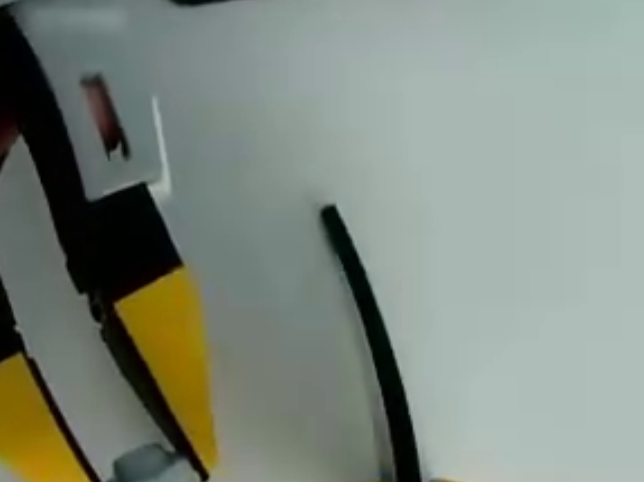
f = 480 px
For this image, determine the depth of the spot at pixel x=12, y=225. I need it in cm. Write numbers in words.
eighteen centimetres
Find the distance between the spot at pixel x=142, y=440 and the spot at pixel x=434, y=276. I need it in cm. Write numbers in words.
eleven centimetres
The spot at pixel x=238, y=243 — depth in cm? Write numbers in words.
seventeen centimetres
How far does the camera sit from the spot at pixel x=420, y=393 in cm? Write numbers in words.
thirteen centimetres
